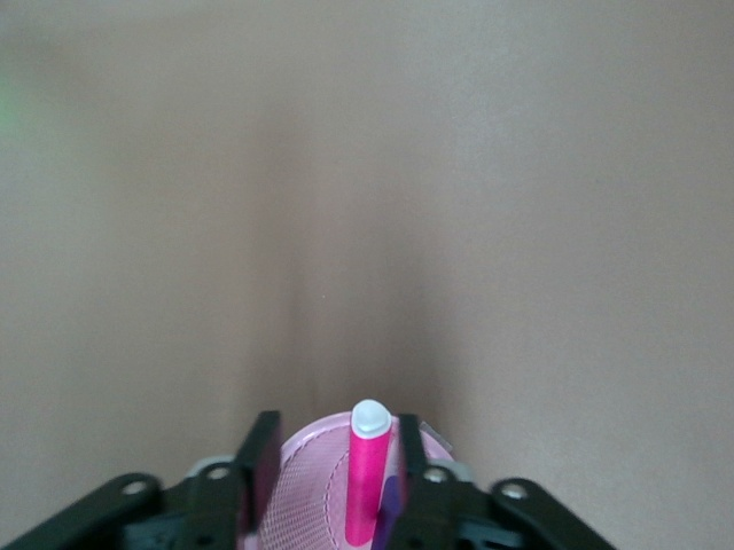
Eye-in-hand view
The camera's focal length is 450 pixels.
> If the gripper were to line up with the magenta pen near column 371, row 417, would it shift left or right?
Right
